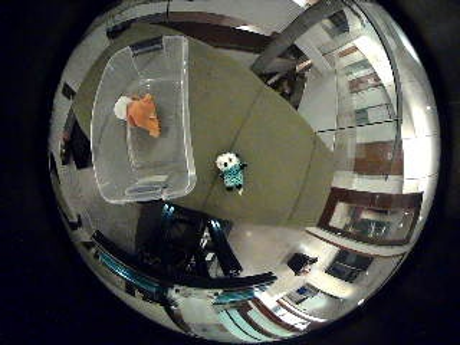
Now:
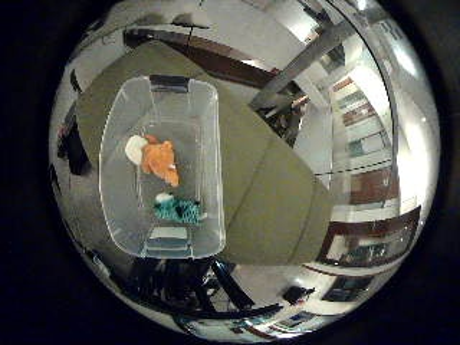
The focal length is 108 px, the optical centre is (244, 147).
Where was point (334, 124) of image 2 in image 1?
[339, 89]
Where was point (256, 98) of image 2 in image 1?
[256, 63]
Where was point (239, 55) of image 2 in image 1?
[232, 21]
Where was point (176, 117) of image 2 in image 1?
[158, 75]
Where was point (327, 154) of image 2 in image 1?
[331, 118]
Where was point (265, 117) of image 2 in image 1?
[267, 81]
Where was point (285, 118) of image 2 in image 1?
[288, 84]
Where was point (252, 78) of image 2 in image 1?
[251, 44]
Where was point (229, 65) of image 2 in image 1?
[222, 32]
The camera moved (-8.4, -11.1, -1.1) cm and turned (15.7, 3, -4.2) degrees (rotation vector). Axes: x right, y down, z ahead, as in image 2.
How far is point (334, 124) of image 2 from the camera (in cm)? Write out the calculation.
Same point in image 1: (339, 89)
Lens distortion: too large to triangulate
Depth by eye ≈ 314.9 cm
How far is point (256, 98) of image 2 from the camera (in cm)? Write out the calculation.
Same point in image 1: (256, 63)
Lens distortion: too large to triangulate
Depth by eye ≈ 467.8 cm
